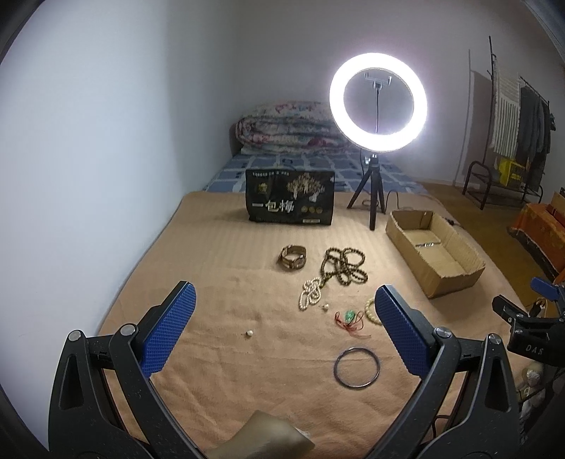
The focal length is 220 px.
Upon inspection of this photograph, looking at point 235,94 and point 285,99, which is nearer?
point 235,94

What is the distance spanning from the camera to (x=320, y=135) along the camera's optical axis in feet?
4.036

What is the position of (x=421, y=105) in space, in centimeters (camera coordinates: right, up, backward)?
(35.2, 29.8, -41.0)

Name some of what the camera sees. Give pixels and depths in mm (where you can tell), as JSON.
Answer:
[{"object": "tripod", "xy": [377, 102], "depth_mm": 443}, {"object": "loose pearl", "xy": [249, 333], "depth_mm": 314}, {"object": "gold watch", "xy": [292, 256], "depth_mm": 478}, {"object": "folded quilt", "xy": [286, 130], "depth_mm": 1209}, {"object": "dark bead necklace", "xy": [344, 265]}, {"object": "dark bangle", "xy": [357, 367]}]

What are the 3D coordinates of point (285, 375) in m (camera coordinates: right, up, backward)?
(0.003, -0.218, -0.256)

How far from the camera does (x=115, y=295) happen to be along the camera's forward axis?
34.9cm

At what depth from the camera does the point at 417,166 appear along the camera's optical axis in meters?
1.753

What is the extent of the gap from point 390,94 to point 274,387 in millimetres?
646

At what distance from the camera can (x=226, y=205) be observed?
0.681 m

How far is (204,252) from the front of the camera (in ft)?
1.593

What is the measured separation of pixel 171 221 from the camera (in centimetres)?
59.6

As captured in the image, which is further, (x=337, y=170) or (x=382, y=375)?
(x=337, y=170)

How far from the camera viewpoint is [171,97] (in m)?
0.538

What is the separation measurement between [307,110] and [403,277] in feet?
3.495

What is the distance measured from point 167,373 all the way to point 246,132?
1.221 meters

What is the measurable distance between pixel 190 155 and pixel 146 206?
0.323 m

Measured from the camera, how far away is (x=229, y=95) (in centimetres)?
113.1
